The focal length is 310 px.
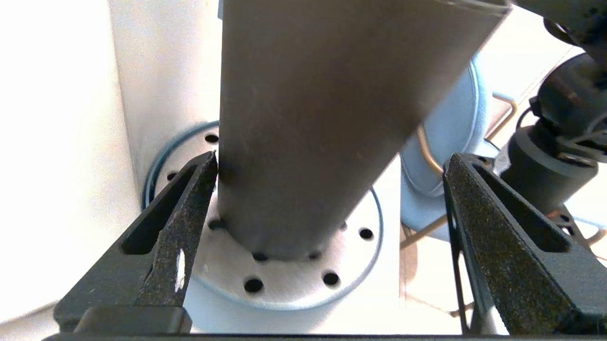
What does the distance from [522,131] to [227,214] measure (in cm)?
34.5

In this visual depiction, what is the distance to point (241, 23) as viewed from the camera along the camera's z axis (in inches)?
3.20

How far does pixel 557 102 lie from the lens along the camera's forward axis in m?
0.292

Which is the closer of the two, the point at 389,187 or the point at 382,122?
the point at 382,122

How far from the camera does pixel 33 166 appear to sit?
0.092m

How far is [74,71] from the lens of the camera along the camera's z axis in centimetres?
8.4

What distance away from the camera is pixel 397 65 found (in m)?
0.074

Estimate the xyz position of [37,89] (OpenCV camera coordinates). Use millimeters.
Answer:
(-69, -22, 80)

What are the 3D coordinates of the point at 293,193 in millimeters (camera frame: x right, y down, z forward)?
(-4, 7, 109)

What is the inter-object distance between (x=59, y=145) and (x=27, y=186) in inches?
0.66

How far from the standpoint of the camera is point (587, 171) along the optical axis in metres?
0.308

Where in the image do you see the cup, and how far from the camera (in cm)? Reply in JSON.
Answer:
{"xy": [308, 118], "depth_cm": 8.7}

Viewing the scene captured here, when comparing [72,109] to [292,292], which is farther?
[292,292]

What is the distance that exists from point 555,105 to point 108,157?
1.197 ft

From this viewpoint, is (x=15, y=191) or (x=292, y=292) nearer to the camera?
(x=15, y=191)

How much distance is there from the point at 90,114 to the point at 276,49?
6.3cm

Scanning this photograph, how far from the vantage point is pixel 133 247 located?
8.1 centimetres

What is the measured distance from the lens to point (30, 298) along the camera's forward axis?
13.2 centimetres
